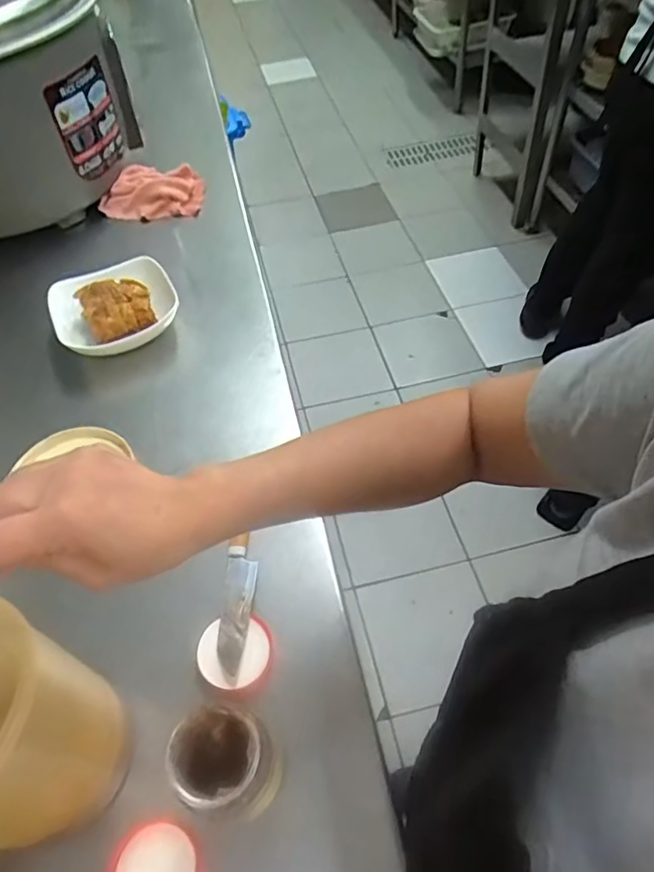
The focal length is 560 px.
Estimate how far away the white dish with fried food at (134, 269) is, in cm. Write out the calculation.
Edge pixels: (53, 329), (176, 290)
True span ≈ 16.3 cm
Span in pixels = √((176 − 53)² + (329 − 290)²) = 129 px
Distance from the camera = focal length × true span ÷ span in pixels = 560 × 16.3 ÷ 129 = 70.8 cm
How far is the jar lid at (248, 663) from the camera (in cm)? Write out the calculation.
Edge pixels: (195, 652), (272, 652)
True span ≈ 6.3 cm
Span in pixels = 272 − 195 = 77 px
Distance from the camera = focal length × true span ÷ span in pixels = 560 × 6.3 ÷ 77 = 45.8 cm
